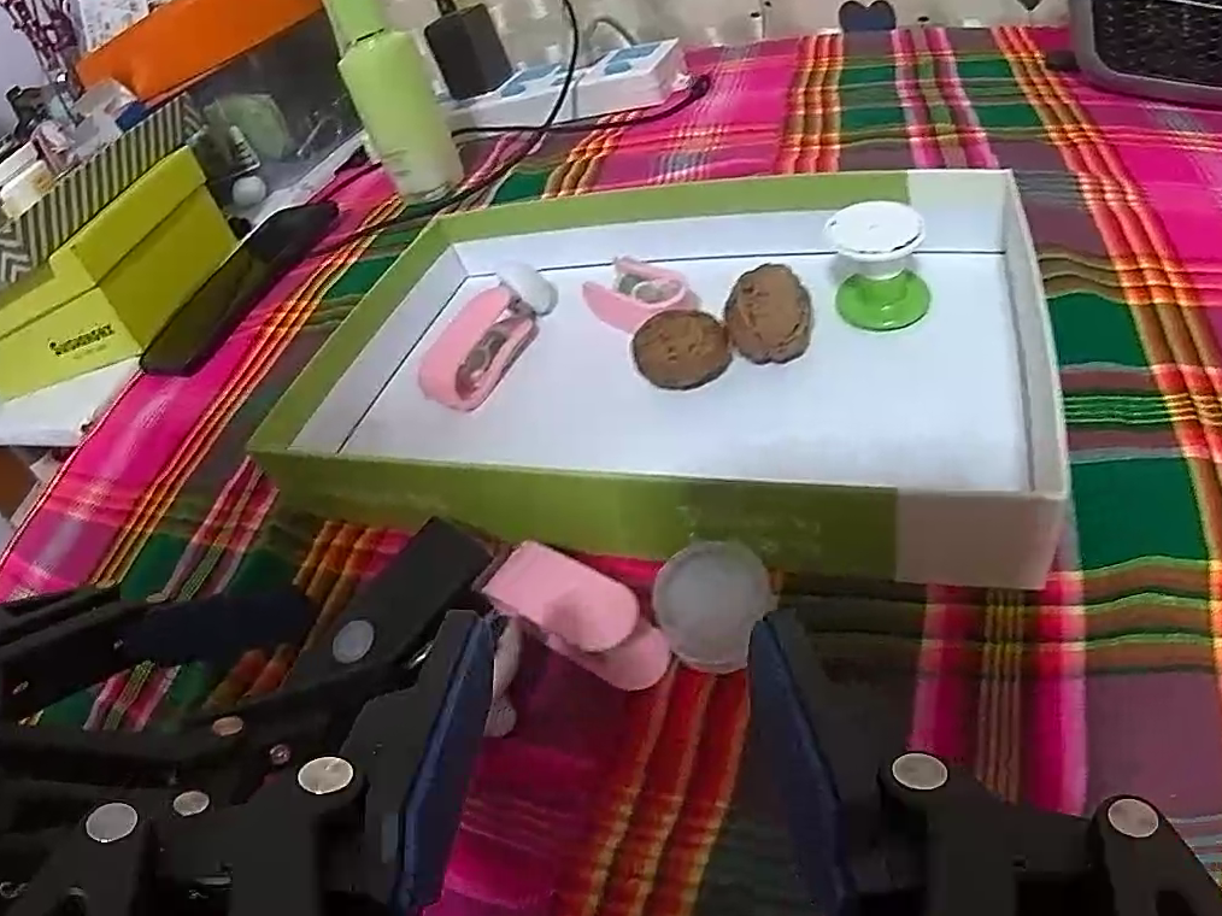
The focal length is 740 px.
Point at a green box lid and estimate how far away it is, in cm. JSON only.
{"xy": [980, 506], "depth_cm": 14.1}
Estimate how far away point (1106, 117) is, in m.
0.30
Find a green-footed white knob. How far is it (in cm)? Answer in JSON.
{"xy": [873, 265], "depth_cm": 21.9}
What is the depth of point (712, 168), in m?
0.34
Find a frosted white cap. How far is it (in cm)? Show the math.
Position in the image: (716, 602)
Edge pixels: (681, 659), (739, 542)
Span in pixels = √((739 - 681)² + (659 - 542)²) = 131 px
Physical span ≈ 3.0 cm
Depth = focal length × physical span / span in pixels = 740 × 3.0 / 131 = 16.9 cm
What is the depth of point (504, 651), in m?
0.17
